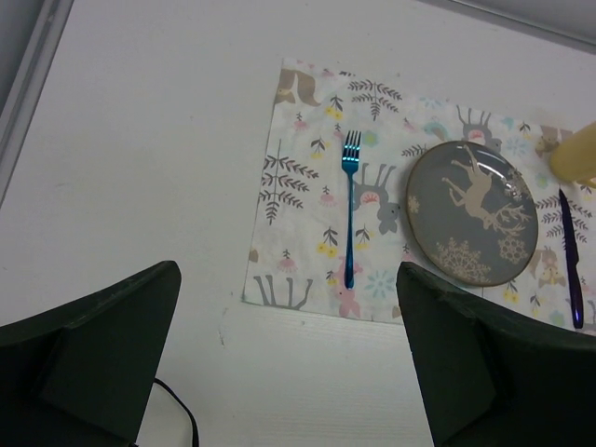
### Is pixel x=370, y=87 nearer to the camera than pixel x=309, y=275, or the other way round?
Between pixel x=309, y=275 and pixel x=370, y=87, the one closer to the camera is pixel x=309, y=275.

### What is the Euclidean distance between pixel x=370, y=87 and the fork near x=350, y=209?
The 3D distance between pixel x=370, y=87 and the fork near x=350, y=209 comes to 19.9 centimeters.

### Which one is less deep in the scene, pixel x=428, y=42 or the fork near x=350, y=209?
The nearer to the camera, of pixel x=428, y=42 and the fork near x=350, y=209, is the fork near x=350, y=209.

### Which one is less deep in the scene, pixel x=420, y=233 or pixel x=410, y=25?
Comparing pixel x=420, y=233 with pixel x=410, y=25, the nearer to the camera is pixel x=420, y=233.

### Compute the depth of pixel x=559, y=318 in camera coordinates.
From the viewpoint of this photo, pixel x=559, y=318 is 51.8 centimeters away.

### Tell me the distance between pixel x=559, y=318 and pixel x=299, y=124.
Pixel x=299, y=124 lies at a distance from pixel x=559, y=318 of about 46.4 centimeters.

### Would you say pixel x=299, y=124 sits under 40 centimeters away from the camera? (Y/N)
N.

